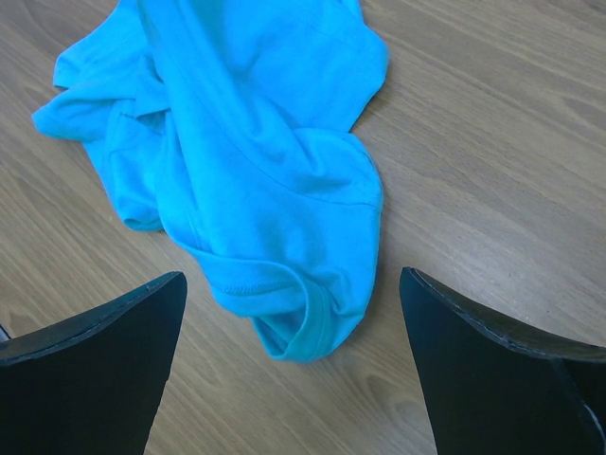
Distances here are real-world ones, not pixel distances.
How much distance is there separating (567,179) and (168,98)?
0.250m

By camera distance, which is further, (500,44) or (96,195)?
(96,195)

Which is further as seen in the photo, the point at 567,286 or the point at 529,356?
the point at 567,286

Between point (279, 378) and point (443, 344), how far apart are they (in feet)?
0.579

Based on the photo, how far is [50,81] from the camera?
34.8 centimetres

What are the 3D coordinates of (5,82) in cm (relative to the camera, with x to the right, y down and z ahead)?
(-29.6, -14.5, 36.5)

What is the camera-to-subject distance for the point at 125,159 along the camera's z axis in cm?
27.6

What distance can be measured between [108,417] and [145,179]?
0.697 ft

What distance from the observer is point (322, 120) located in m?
0.250

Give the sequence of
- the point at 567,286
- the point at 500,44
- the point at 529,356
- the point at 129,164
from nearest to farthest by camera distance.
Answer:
the point at 529,356 → the point at 567,286 → the point at 500,44 → the point at 129,164

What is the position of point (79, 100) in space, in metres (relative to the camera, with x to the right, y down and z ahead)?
(-0.176, -0.100, 0.288)

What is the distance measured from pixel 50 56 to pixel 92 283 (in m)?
0.223

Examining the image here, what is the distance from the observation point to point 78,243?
1.047 ft

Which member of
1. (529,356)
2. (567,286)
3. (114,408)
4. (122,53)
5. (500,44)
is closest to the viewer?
(529,356)

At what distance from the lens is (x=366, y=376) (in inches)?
9.47

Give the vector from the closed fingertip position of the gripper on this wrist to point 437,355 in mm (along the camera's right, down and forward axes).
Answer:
(44, 18, -40)

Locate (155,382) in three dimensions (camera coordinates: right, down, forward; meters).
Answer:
(-0.048, 0.049, 0.119)

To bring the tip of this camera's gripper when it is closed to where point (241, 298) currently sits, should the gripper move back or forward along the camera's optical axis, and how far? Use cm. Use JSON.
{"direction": "forward", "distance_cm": 7.1}

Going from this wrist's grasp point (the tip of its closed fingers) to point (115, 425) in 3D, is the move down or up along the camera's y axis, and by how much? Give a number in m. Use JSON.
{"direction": "down", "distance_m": 0.031}

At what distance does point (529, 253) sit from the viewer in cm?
22.2

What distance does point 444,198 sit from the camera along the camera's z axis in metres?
0.238

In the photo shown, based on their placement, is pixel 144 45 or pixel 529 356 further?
pixel 144 45

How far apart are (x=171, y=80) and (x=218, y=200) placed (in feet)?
0.244

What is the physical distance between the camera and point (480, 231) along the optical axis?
23.1 cm

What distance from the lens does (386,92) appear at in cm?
25.6

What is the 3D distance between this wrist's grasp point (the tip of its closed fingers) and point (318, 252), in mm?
85

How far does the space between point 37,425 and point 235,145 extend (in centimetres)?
17.7
